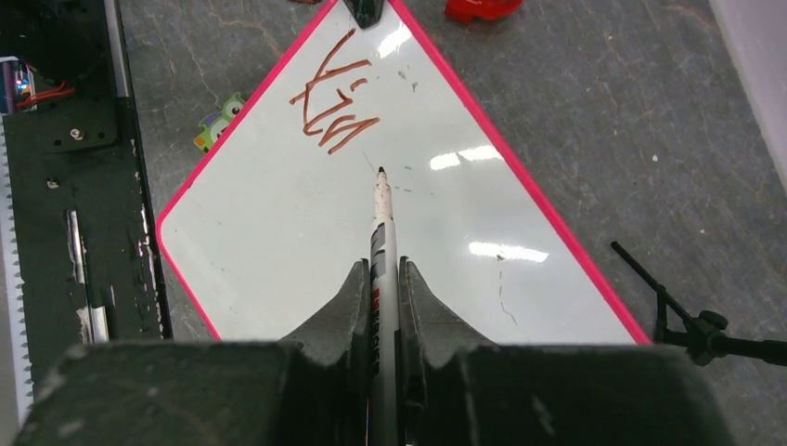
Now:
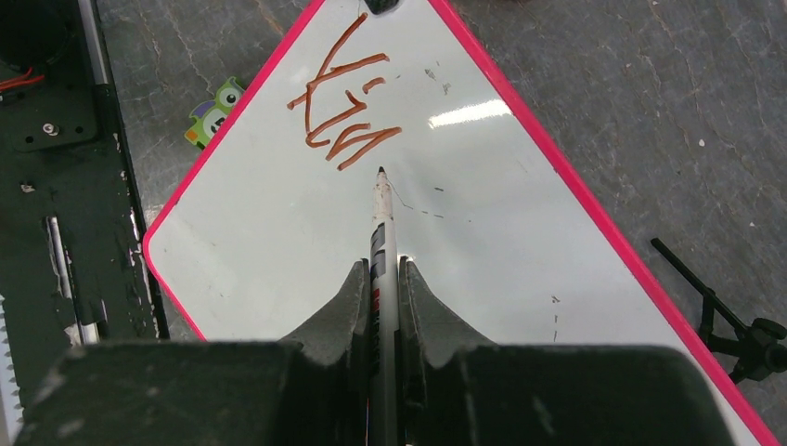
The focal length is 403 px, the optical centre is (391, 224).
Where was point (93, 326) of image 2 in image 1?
[101, 310]
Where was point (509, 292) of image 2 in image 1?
[460, 257]
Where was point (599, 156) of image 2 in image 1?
[563, 168]
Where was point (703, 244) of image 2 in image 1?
[659, 248]
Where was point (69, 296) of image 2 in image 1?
[82, 282]
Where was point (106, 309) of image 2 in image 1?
[114, 294]
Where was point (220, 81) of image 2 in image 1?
[226, 96]
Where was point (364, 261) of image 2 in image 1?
on the gripper
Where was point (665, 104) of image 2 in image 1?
[622, 124]
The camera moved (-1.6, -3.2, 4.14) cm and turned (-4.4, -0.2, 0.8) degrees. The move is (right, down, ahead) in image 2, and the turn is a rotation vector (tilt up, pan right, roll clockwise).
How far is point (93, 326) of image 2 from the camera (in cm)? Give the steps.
In image 1: (101, 310)
Lens distortion: small
With the camera's turn undone = (101, 310) rotated by (4.4, 0.2, -0.8) degrees = (108, 282)
Parallax in y = 282 - 326 = -44 px
Pixels from centre = 282 - 224 = 58 px
Depth = (focal length × move down - pixels from centre × move ahead) / parallax = (403 × (-3.2) - 58 × 4.14) / (-44) = (-1289.6 - 240.12) / (-44) = -1529.72 / (-44) = 34.8 cm
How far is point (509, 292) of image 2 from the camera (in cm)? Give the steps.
In image 1: (460, 257)
Lens distortion: small
With the camera's turn undone = (460, 257) rotated by (4.4, 0.2, -0.8) degrees = (461, 225)
Parallax in y = 225 - 292 = -67 px
Pixels from centre = 225 - 224 = 1 px
Depth = (focal length × move down - pixels from centre × move ahead) / parallax = (403 × (-3.2) - 1 × 4.14) / (-67) = (-1289.6 - 4.14) / (-67) = -1293.74 / (-67) = 19.3 cm
